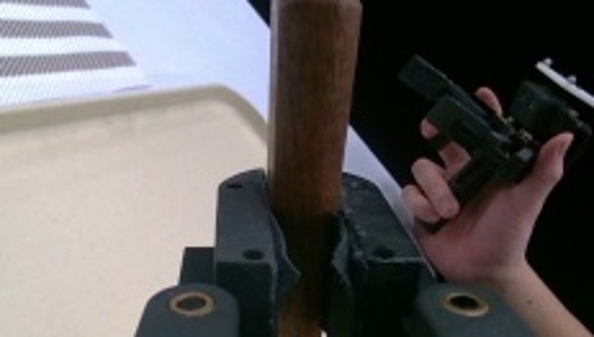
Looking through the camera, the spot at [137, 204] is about 247 mm away.
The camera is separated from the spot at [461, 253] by 500 mm.
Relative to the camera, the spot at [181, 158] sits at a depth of 300 mm.
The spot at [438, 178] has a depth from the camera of 512 mm.
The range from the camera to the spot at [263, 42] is 549 mm.
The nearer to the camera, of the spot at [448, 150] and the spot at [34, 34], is the spot at [34, 34].
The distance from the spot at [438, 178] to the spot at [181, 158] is 283 mm.
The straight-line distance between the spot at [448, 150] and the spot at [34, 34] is 367 mm.
